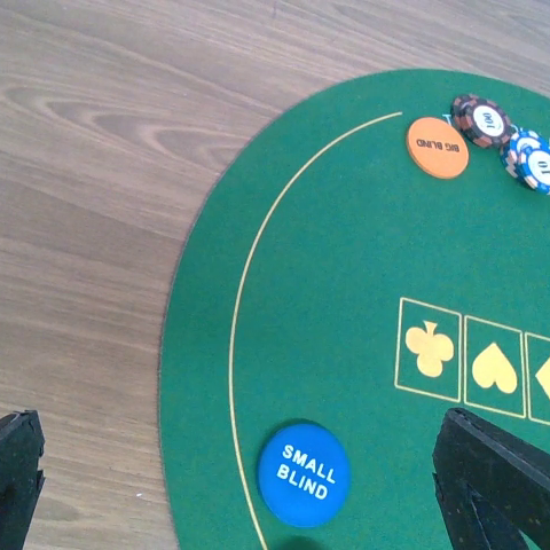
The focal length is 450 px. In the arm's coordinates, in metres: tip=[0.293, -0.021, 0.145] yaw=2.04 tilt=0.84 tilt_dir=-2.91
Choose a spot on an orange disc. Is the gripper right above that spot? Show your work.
Orange disc: pixel (437, 148)
Spot straight below the gripper: (166, 446)
Error right in the picture: about 0.182 m
Error up in the picture: about 0.197 m
Picture right, in the arm's axes = (cos(yaw), sin(yaw)) = (cos(2.04), sin(2.04)) = (-0.452, 0.892)
Picture up, in the arm's axes = (-sin(yaw), cos(yaw)) = (-0.892, -0.452)
Move = error right * picture right + error up * picture up = 0.182 * (-0.452, 0.892) + 0.197 * (-0.892, -0.452) = (-0.258, 0.073) m
New position = tip + move = (0.293, -0.021) + (-0.258, 0.073) = (0.035, 0.052) m
Length of the move = sqrt((-0.258)^2 + 0.073^2) = 0.268 m
Lined up (within 0.02 m)? 0.268 >= 0.02, so no
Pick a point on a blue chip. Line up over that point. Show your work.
Blue chip: pixel (305, 464)
Spot straight below the gripper: (166, 446)
Error right in the picture: about 0.069 m
Error up in the picture: about -0.009 m
Picture right, in the arm's axes = (cos(yaw), sin(yaw)) = (cos(2.04), sin(2.04)) = (-0.452, 0.892)
Picture up, in the arm's axes = (-sin(yaw), cos(yaw)) = (-0.892, -0.452)
Move = error right * picture right + error up * picture up = 0.069 * (-0.452, 0.892) + (-0.009) * (-0.892, -0.452) = (-0.023, 0.066) m
New position = tip + move = (0.293, -0.021) + (-0.023, 0.066) = (0.270, 0.045) m
Length of the move = sqrt((-0.023)^2 + 0.066^2) = 0.070 m
Lined up already (within 0.02 m)? 0.070 >= 0.02, so no
